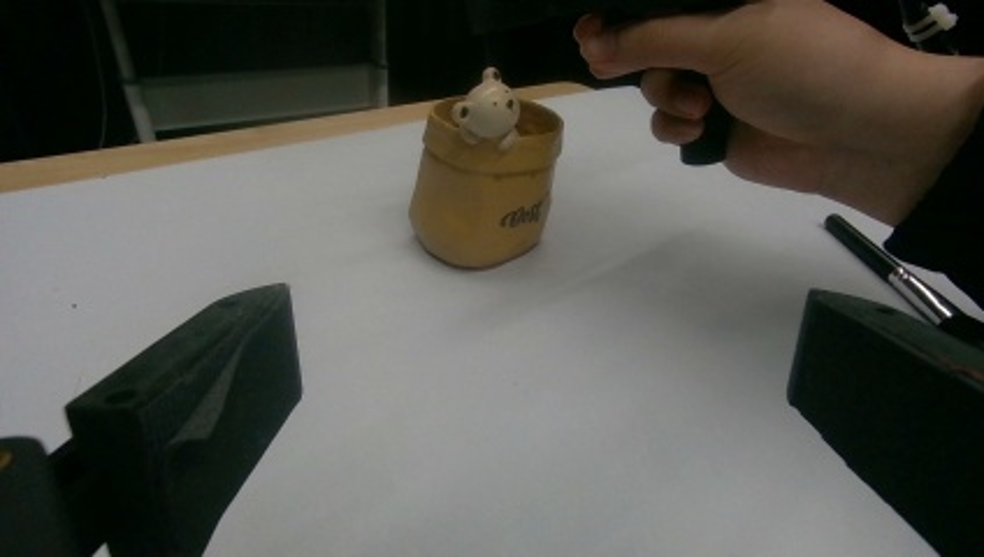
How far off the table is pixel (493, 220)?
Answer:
3.4 centimetres
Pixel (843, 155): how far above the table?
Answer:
10.0 centimetres
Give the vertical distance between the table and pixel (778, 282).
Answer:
0.0 centimetres
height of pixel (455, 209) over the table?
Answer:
3.7 centimetres
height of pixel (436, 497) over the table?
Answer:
0.0 centimetres
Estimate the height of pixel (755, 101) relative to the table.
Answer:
11.6 centimetres
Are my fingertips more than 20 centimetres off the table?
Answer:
nope
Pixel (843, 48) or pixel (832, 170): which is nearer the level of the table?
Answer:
pixel (832, 170)
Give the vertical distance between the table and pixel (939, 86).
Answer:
13.4 centimetres
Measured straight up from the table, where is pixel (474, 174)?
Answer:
5.9 centimetres
